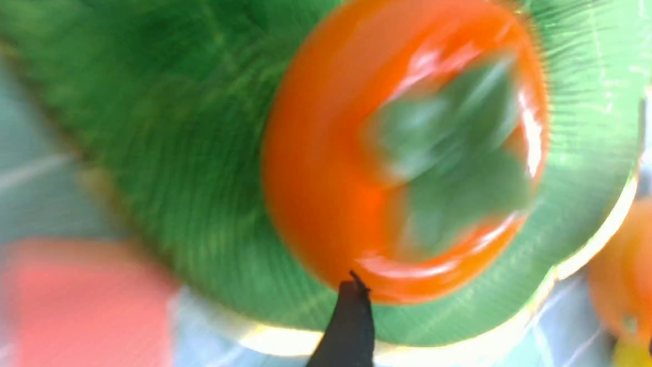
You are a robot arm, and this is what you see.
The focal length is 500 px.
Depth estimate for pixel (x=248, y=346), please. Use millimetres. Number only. 177
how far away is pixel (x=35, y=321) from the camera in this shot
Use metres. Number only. 0.136
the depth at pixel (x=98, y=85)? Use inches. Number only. 5.4
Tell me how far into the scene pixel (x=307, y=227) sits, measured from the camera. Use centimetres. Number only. 13.8
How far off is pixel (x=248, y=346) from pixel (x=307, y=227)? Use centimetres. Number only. 6.4
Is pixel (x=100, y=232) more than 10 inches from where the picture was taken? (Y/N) N.
